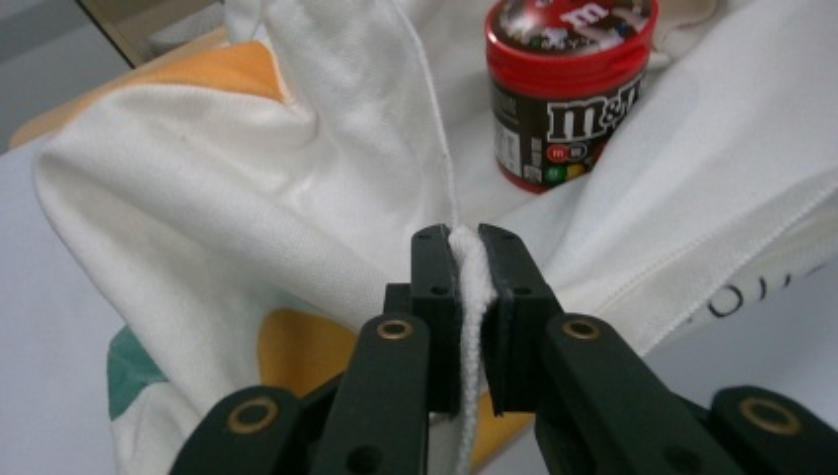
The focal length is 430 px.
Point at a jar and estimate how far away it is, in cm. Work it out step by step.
Position in the image: (564, 90)
Edges: (491, 96), (637, 96)
Span in pixels = 637 - 491 = 146 px
Real span ≈ 5.7 cm
Depth = focal length * real span / span in pixels = 430 * 5.7 / 146 = 16.8 cm
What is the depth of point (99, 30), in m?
1.11
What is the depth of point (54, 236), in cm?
26.7
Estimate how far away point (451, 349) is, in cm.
7.9
